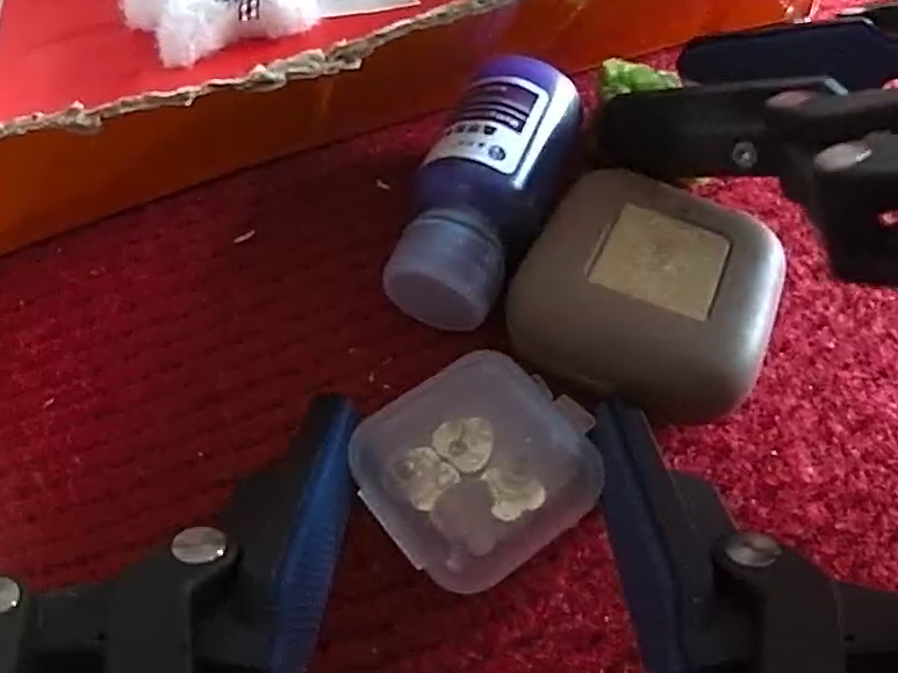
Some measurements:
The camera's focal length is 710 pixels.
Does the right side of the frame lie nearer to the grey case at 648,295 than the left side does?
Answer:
Yes
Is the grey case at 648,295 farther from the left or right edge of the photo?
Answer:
Left
